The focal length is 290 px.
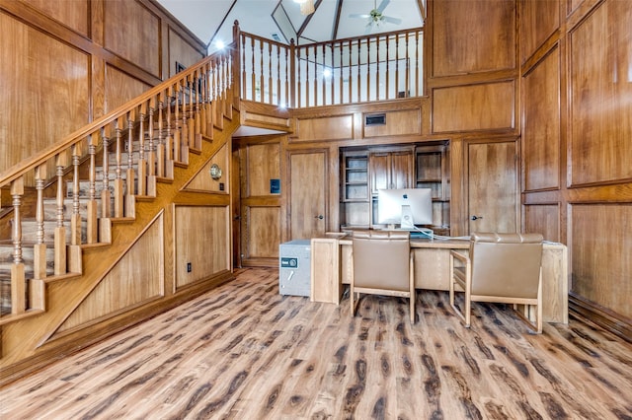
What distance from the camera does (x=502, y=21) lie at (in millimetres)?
4316

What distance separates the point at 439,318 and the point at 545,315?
97 centimetres

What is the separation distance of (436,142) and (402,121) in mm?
658

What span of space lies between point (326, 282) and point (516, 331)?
185 centimetres

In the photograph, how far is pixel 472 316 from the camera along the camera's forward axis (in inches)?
115

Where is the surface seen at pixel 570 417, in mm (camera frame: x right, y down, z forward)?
(1308, 1069, 1507)

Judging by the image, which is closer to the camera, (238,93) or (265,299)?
(265,299)

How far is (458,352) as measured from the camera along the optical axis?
2.19m

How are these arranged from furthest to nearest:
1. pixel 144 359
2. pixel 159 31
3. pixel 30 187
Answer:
pixel 159 31 > pixel 30 187 > pixel 144 359

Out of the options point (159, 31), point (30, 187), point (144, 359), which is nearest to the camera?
point (144, 359)

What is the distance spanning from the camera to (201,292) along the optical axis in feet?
12.1

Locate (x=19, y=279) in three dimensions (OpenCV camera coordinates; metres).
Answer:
(-1.95, 0.46, 1.92)

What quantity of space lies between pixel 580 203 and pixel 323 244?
8.68 feet

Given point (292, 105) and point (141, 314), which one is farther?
point (292, 105)

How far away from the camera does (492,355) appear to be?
2145mm

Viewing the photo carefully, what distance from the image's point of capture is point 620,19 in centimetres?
244

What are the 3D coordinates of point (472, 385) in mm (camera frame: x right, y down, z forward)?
(957, 1071, 1790)

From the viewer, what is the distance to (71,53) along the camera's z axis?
3.18 m

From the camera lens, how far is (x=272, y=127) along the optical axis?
16.1 feet

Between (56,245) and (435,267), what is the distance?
11.6ft

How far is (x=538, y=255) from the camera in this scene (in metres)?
2.43

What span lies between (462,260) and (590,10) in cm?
265

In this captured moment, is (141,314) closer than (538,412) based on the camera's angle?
No
